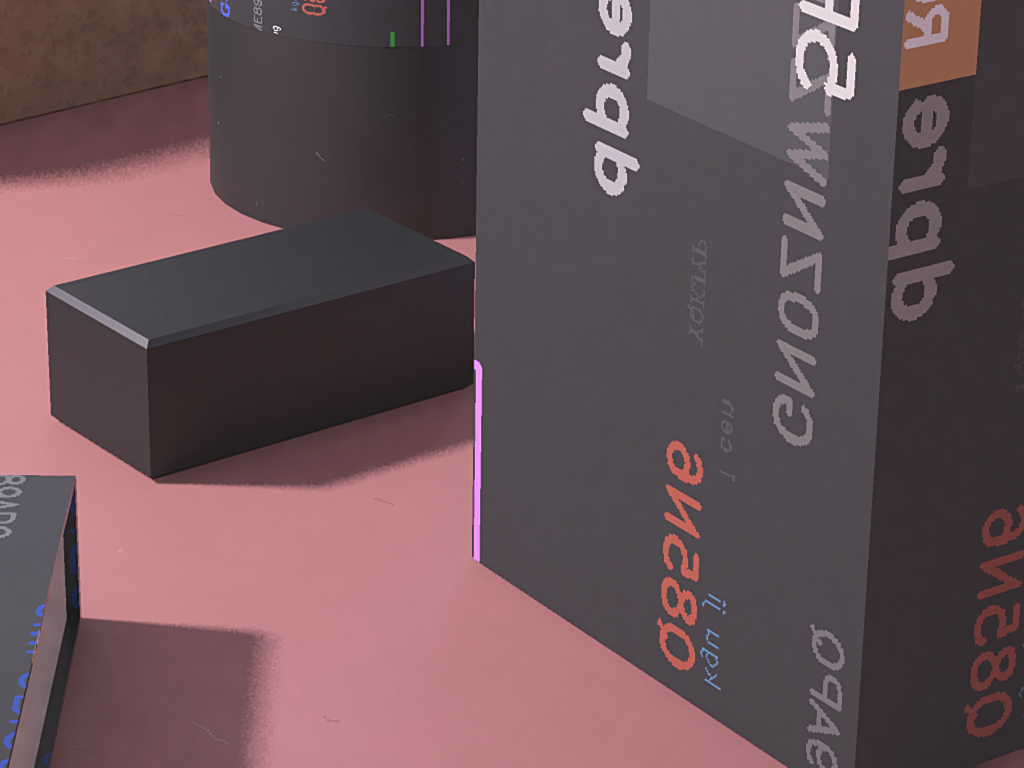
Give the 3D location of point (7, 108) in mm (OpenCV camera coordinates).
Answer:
(-109, -59, 711)

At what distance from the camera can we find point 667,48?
448mm

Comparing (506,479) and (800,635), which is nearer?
(800,635)

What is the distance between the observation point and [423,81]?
639 millimetres

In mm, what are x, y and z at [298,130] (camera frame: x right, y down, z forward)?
(-42, -50, 647)

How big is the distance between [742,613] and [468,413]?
12.2cm

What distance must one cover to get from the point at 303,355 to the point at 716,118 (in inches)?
5.28

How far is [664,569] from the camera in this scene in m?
0.476

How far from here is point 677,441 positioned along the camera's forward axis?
0.466m

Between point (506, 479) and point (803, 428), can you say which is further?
point (506, 479)

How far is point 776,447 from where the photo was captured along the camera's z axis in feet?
1.466

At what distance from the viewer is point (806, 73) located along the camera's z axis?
0.424 metres

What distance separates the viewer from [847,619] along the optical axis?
44.2cm

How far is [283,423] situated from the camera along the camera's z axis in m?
0.559

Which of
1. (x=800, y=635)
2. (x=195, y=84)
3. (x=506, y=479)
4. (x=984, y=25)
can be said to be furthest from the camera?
(x=195, y=84)

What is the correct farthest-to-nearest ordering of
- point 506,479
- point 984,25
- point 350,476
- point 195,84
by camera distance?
point 195,84, point 350,476, point 506,479, point 984,25

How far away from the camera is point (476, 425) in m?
0.510

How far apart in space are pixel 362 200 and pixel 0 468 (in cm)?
12.4

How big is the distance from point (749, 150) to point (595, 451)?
0.212 feet

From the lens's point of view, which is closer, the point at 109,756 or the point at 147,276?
the point at 109,756

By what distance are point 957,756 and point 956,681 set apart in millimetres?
12

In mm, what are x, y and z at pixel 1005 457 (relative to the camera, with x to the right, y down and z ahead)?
(66, 10, 444)
